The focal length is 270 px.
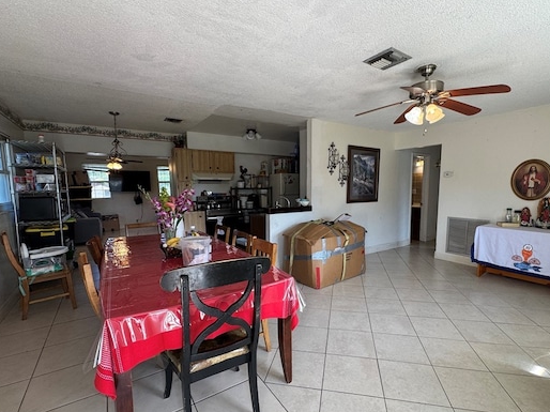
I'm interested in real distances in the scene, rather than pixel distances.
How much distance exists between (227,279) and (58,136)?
5709 millimetres

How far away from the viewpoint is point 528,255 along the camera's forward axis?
10.5 ft

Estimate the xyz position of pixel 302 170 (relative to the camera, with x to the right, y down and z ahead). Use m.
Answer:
(0.50, -0.61, 4.69)

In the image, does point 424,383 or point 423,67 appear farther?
point 423,67

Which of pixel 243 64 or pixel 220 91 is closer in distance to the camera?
pixel 243 64

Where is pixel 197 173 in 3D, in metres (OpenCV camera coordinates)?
(-1.70, -0.70, 6.11)

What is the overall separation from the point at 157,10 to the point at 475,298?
13.5 feet

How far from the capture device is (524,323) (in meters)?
2.41

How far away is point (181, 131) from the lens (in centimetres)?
576

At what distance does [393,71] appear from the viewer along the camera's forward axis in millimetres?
2402

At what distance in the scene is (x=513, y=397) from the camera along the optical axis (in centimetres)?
156

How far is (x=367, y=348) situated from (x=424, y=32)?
2.41 meters

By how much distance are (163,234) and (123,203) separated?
798cm

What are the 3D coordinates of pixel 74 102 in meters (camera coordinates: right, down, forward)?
(-2.65, -1.37, 3.80)

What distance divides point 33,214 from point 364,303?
14.5 ft

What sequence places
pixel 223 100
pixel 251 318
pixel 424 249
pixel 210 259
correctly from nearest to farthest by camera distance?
pixel 251 318
pixel 210 259
pixel 223 100
pixel 424 249

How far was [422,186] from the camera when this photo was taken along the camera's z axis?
6260 mm

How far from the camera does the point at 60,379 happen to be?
1949 millimetres

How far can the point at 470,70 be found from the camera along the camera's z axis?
2.34 m

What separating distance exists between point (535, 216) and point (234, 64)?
4.43 metres

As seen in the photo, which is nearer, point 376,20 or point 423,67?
point 376,20

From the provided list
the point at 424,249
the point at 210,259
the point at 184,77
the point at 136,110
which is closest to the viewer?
the point at 210,259

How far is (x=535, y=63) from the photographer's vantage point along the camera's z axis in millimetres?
2201
